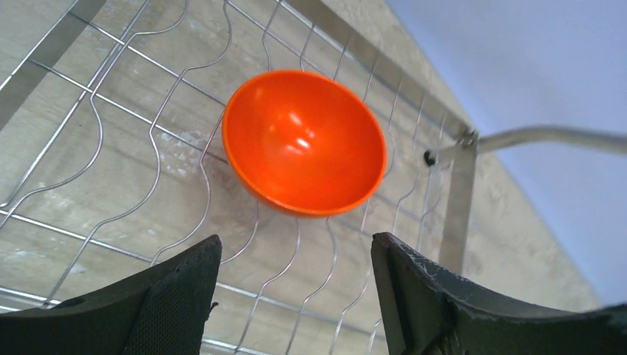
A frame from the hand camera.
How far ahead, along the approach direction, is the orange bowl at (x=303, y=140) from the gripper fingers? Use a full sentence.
Depth-wise, along the approach, the orange bowl at (x=303, y=140) lies in front of the fingers by 10.9 cm.
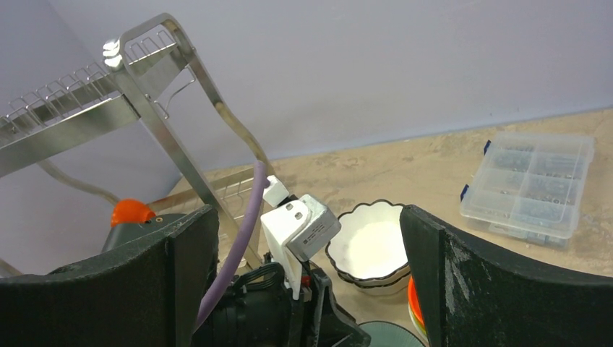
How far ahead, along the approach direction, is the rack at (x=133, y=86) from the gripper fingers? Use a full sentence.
Depth-wise, along the approach, the rack at (x=133, y=86) lies in front of the fingers by 19.9 cm.
